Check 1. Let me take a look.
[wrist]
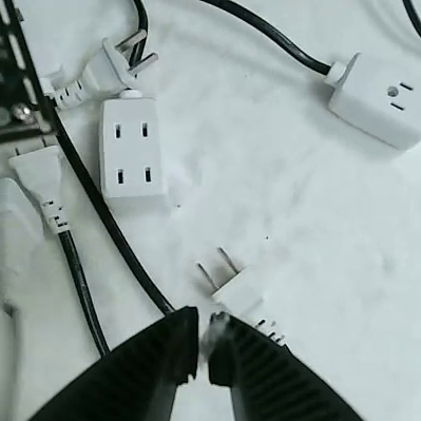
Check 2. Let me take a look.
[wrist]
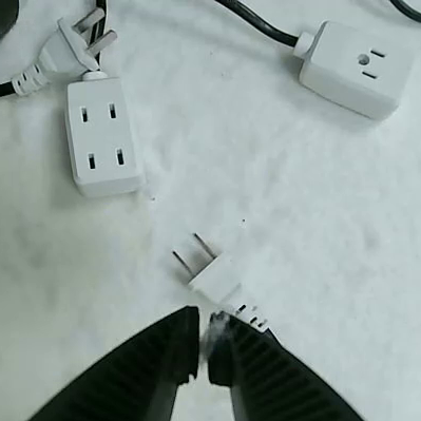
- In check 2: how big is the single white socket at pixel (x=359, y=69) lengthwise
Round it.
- 2 inches.
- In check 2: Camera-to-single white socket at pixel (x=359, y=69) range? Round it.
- 9 inches.
